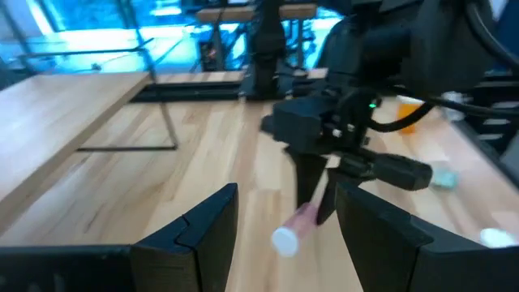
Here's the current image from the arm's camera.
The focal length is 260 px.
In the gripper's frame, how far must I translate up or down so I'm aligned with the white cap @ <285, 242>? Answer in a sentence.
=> For the arm to point straight at the white cap @ <285, 242>, its up/down shift in the end effector's frame is 13.1cm down.
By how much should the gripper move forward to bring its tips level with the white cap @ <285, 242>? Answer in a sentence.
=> Counting only the direction the gripper points, the white cap @ <285, 242> is ahead of the jaw tips by 12.9cm.
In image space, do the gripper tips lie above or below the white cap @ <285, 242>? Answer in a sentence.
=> In the photo, the gripper tips are above the white cap @ <285, 242>.
